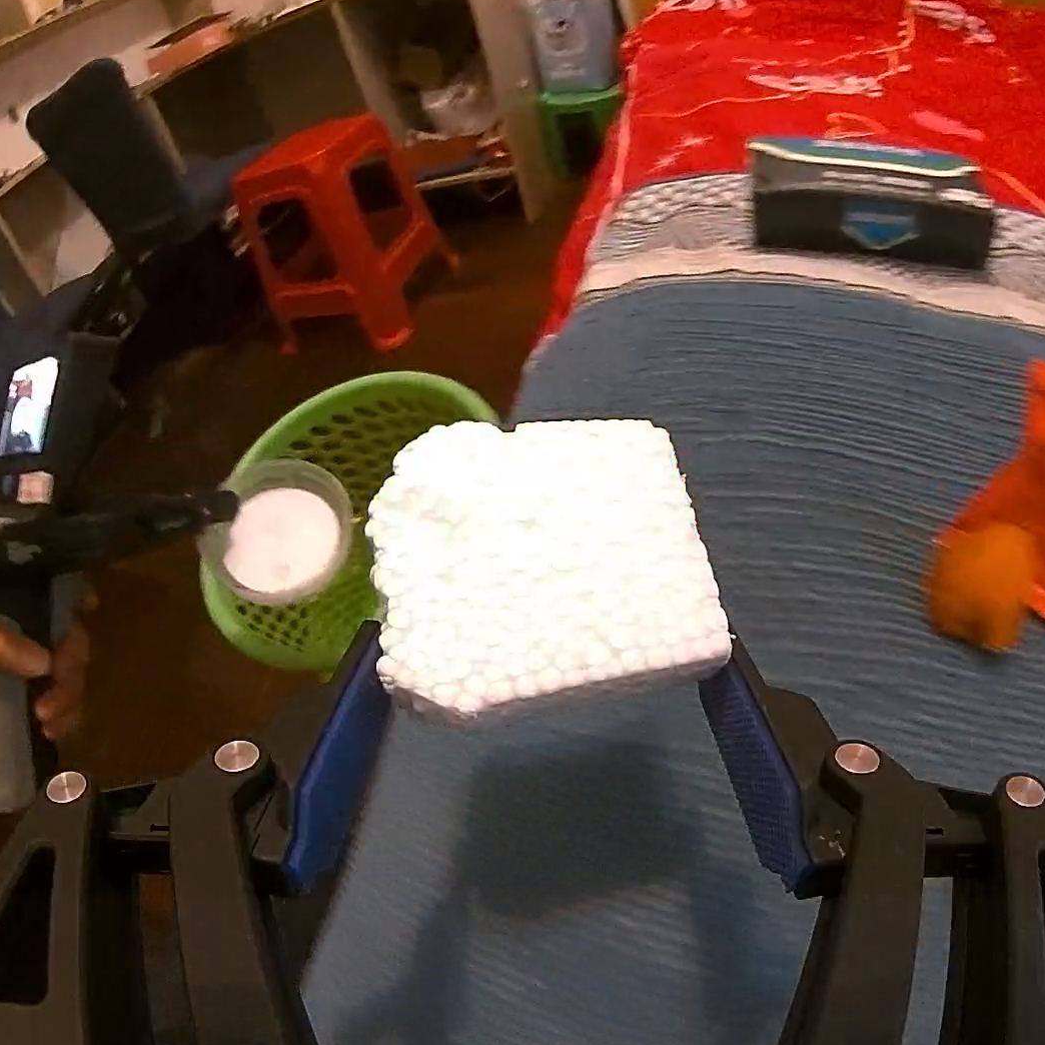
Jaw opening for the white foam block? approximately 6.0 cm
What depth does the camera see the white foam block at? approximately 10.9 cm
